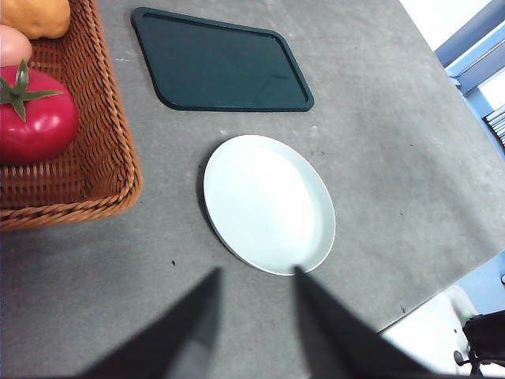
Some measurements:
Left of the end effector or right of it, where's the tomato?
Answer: left
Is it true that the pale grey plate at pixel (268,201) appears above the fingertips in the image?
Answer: yes
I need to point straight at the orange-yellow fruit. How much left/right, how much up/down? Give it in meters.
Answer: 0.213 metres to the left and 0.108 metres up
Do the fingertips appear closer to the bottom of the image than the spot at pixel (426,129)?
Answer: yes
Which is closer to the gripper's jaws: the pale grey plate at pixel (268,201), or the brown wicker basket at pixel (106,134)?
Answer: the brown wicker basket
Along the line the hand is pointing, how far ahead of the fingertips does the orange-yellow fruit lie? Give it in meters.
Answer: about 0.273 metres
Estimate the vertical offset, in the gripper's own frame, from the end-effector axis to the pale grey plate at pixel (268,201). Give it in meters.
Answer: 0.099 metres down
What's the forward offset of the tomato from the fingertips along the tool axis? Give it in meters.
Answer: about 0.172 metres
